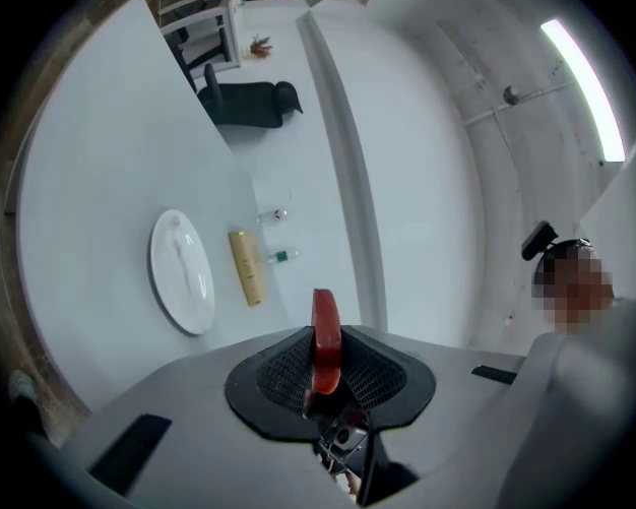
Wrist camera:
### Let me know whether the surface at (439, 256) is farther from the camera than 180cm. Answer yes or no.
No.

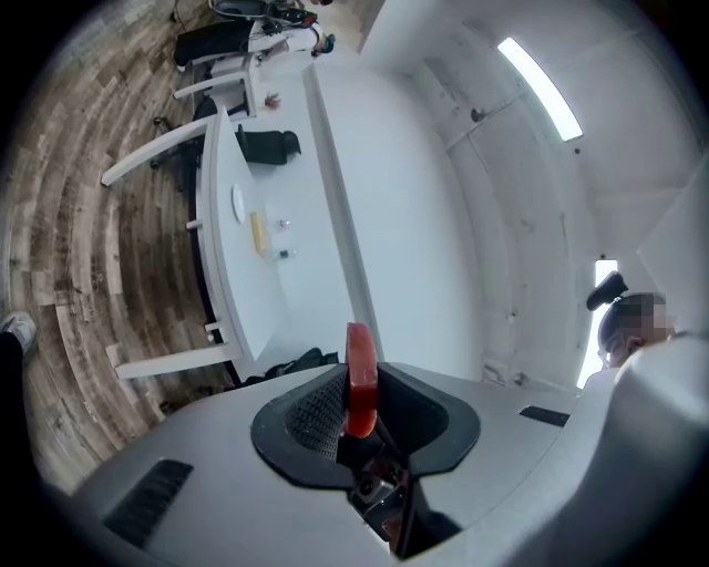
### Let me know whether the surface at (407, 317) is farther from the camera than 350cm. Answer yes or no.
No.

